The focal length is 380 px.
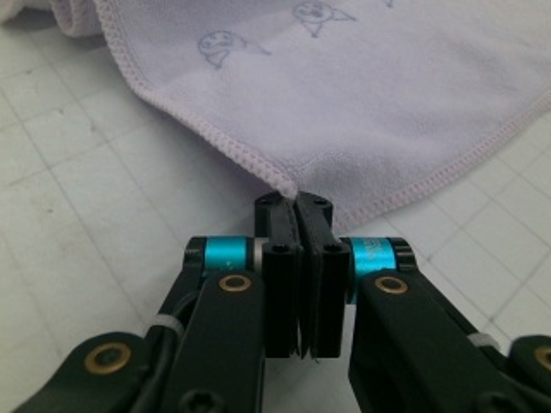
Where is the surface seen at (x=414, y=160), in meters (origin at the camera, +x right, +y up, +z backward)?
(0.050, 0.017, -0.139)

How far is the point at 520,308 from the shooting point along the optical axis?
116mm

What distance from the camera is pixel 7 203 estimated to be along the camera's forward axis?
10.7 cm

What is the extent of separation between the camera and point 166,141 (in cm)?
12.8

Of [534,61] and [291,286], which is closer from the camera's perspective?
[291,286]

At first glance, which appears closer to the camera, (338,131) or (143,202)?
(143,202)

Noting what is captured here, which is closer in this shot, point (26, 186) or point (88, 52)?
point (26, 186)

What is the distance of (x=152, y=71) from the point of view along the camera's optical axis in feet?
0.428

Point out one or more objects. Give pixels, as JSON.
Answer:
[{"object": "towel", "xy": [403, 95]}]

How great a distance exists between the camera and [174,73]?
5.27 inches

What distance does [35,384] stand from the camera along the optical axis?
0.084 meters

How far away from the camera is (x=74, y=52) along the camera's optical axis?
0.475 feet

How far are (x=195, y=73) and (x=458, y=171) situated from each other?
10.4 cm

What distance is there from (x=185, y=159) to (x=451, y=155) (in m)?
0.099

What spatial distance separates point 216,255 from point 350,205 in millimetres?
48

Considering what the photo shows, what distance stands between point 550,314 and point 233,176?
0.342 feet

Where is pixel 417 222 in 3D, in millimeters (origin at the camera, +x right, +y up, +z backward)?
(46, -5, -124)

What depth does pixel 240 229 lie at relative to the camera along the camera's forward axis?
4.26 inches
